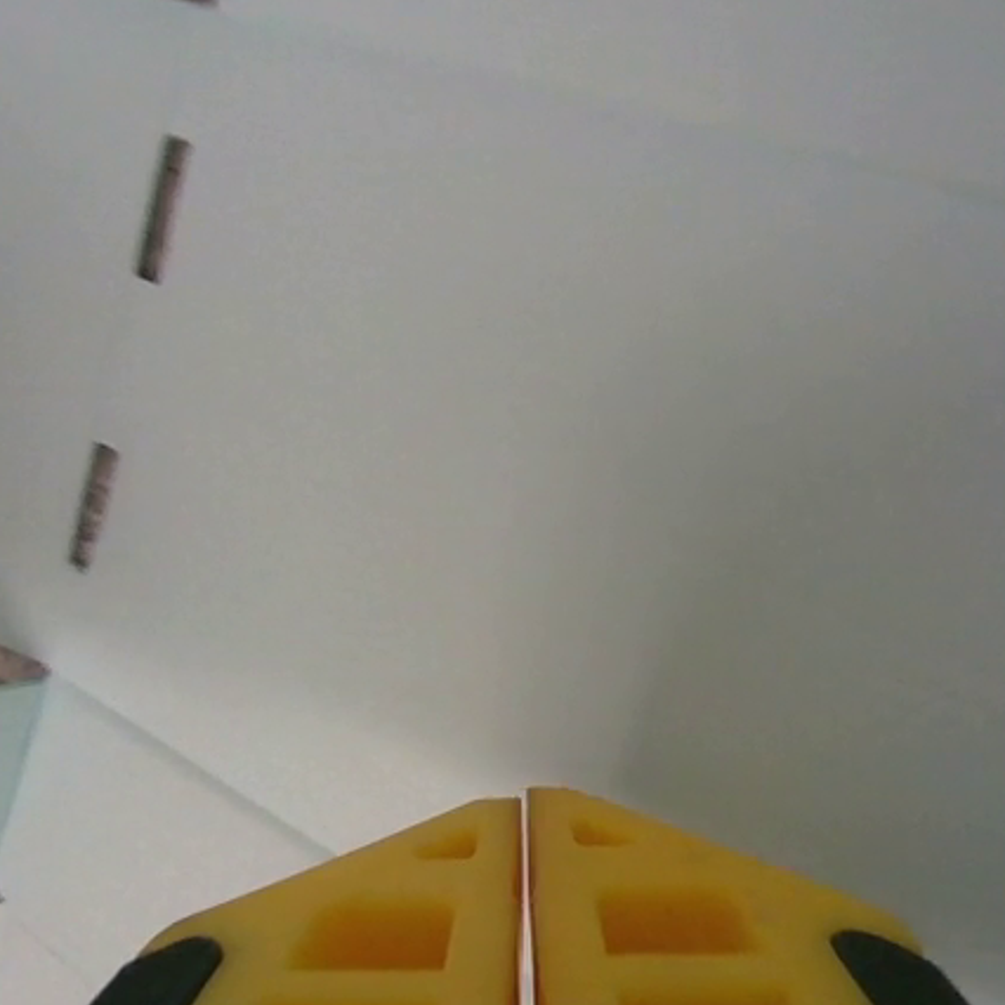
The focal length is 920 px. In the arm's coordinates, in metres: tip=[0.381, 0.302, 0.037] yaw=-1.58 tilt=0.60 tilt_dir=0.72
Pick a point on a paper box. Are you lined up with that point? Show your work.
Paper box: pixel (654, 395)
Where the gripper would land if lowered straight down: (584, 787)
Gap right in the image ≈ 0.010 m
Gap up in the image ≈ 0.045 m
Image right, in the arm's axes = (cos(yaw), sin(yaw)) = (cos(-1.58), sin(-1.58)) = (-0.009, -1.000)
Image up, in the arm's axes = (-sin(yaw), cos(yaw)) = (1.000, -0.009)
Move = gap right × image right + gap up × image up = 0.010 × (-0.009, -1.000) + 0.045 × (1.000, -0.009) = (0.045, -0.010) m
New position = tip + move = (0.381, 0.302) + (0.045, -0.010) = (0.426, 0.292) m
Length of the move = √(0.045² + (-0.010)²) = 0.046 m
Lined up (within 0.02 m)? 0.046 ≥ 0.02, so no
